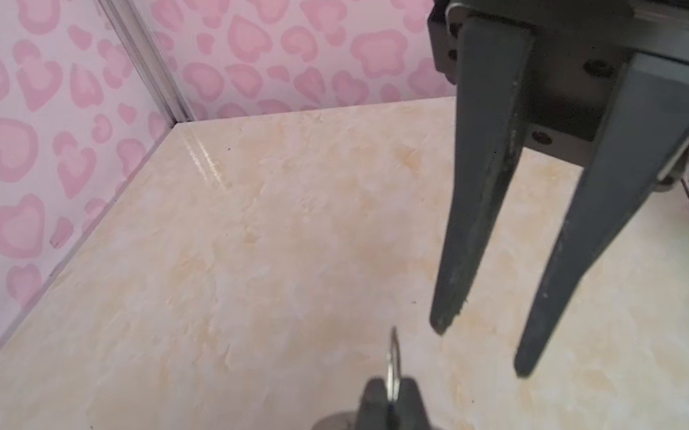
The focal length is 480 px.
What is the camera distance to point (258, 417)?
432 millimetres

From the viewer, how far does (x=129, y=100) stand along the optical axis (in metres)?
0.772

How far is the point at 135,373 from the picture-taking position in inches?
19.73

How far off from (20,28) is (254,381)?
50.3cm

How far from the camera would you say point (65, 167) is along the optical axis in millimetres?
679

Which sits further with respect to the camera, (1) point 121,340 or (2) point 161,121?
(2) point 161,121

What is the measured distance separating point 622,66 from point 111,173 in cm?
75.6

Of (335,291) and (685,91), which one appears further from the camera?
(335,291)

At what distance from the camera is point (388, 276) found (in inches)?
19.11

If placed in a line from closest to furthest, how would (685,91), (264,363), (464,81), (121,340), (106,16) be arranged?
(685,91) → (464,81) → (264,363) → (121,340) → (106,16)

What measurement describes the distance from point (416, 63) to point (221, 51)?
1.037ft

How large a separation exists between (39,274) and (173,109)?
1.015 feet

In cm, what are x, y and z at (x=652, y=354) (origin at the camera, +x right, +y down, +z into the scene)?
(23.3, 9.7, 36.4)

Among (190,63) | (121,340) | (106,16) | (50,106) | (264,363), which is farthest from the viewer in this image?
(190,63)

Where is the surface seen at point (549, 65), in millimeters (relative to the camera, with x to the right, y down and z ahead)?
(60, -41, 131)

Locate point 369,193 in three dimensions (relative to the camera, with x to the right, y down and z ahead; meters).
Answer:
(0.030, -0.026, 0.569)

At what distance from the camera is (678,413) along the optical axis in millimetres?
336

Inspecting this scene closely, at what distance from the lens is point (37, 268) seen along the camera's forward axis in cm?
65.1

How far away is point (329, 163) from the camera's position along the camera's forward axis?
0.630 meters

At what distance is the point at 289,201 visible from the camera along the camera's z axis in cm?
60.3

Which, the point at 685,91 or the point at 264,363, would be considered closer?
the point at 685,91

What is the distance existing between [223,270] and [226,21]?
1.242ft

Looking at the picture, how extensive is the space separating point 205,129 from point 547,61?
0.711m
